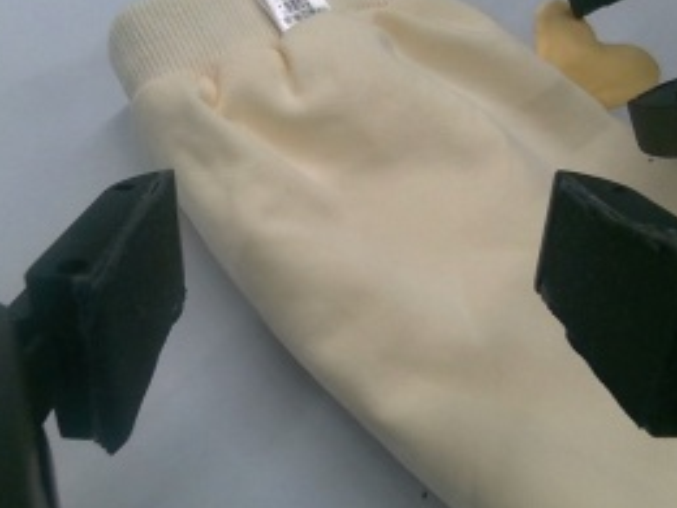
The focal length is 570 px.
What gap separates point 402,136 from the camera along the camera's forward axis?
0.504ft

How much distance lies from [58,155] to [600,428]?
0.569 feet

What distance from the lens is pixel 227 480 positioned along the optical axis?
0.145 metres

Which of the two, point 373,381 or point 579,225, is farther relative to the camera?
point 373,381

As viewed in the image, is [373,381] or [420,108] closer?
[373,381]

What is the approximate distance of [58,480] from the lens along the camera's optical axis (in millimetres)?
135

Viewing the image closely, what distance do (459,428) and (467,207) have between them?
0.060 m

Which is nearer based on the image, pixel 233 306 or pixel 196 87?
pixel 196 87

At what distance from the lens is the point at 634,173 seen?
0.193m

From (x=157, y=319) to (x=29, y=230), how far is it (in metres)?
0.090

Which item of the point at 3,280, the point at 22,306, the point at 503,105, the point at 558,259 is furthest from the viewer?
the point at 503,105

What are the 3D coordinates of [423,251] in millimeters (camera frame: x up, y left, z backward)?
(1, -22, -149)

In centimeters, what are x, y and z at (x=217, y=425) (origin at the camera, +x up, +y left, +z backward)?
(-4.6, 3.3, -15.0)

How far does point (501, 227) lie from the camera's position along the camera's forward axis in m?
0.158

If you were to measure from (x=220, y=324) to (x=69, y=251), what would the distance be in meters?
0.087

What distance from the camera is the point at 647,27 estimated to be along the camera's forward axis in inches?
10.82

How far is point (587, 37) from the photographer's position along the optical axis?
18.5 cm

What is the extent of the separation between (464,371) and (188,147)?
0.087 m

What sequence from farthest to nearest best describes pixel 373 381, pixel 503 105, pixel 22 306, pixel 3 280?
pixel 503 105 → pixel 3 280 → pixel 373 381 → pixel 22 306

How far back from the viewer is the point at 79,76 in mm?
187

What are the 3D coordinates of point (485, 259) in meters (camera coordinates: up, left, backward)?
(-0.001, -0.040, -0.153)

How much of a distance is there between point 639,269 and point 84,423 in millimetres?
83

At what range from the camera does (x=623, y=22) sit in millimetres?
272
